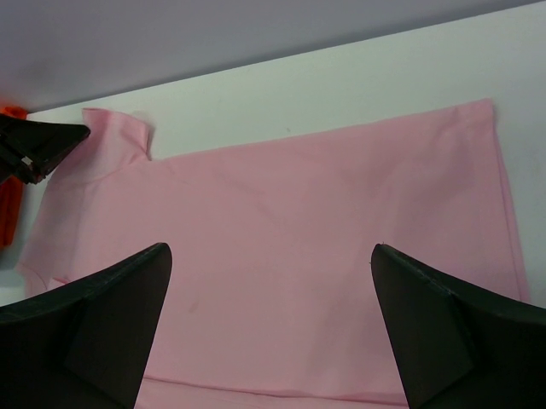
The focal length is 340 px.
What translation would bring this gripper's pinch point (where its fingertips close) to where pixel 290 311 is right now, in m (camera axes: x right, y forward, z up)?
(0.020, 0.152, -0.078)

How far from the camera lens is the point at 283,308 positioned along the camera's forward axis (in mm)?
304

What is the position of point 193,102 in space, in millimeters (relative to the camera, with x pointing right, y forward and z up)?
(-96, 412, 124)

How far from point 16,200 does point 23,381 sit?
56.2 centimetres

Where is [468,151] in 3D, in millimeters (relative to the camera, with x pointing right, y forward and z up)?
(162, 273, 43)

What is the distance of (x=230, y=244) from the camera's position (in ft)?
1.124

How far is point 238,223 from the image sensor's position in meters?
0.345

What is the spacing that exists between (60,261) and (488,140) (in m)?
0.505

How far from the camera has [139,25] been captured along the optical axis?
1.133ft

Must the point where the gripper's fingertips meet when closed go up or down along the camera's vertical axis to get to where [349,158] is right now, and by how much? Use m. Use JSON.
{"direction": "up", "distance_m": 0.061}

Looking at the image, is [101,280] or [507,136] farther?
[507,136]

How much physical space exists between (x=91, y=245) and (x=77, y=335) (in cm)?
39.1

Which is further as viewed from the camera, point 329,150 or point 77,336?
point 329,150

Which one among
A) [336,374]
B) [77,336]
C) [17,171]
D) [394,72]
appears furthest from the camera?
[17,171]

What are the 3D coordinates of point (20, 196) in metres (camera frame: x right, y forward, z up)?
(-0.387, 0.513, 0.011)

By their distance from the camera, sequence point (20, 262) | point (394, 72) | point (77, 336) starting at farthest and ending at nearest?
point (20, 262)
point (394, 72)
point (77, 336)

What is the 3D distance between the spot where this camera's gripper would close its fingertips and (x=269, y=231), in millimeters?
180

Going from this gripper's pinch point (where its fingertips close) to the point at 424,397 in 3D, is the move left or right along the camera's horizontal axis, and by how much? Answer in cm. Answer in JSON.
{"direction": "right", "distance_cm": 4.7}

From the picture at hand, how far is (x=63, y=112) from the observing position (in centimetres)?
52.3

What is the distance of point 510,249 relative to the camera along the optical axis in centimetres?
24.5

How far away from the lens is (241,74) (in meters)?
0.391

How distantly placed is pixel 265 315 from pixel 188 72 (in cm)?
31.2

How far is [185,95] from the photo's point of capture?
42.1cm

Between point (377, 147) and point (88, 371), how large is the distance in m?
0.278

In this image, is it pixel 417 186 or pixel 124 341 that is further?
pixel 417 186

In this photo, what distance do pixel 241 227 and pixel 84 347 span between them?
0.855ft

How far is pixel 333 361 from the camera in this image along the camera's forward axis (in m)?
0.276
